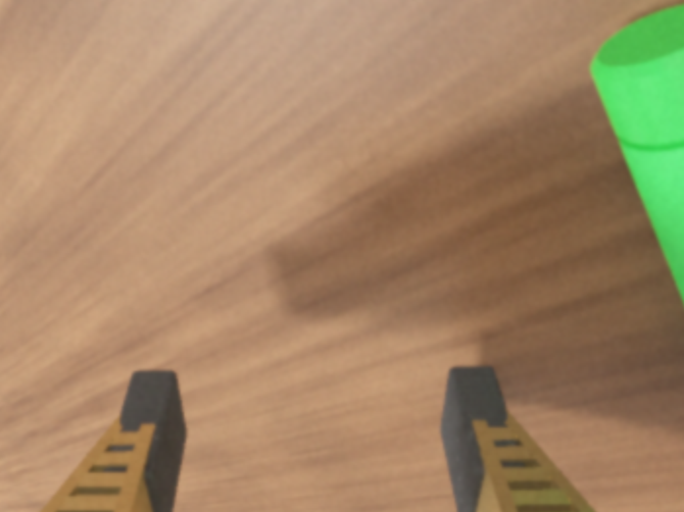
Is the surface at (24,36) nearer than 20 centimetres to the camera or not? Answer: Yes
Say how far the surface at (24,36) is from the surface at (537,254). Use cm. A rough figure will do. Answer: 10
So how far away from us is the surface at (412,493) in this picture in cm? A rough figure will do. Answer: 17
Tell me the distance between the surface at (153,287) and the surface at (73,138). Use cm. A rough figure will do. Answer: 4
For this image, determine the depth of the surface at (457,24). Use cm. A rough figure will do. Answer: 8
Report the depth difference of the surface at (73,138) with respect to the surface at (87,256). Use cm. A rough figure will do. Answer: -3
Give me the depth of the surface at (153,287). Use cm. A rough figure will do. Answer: 15
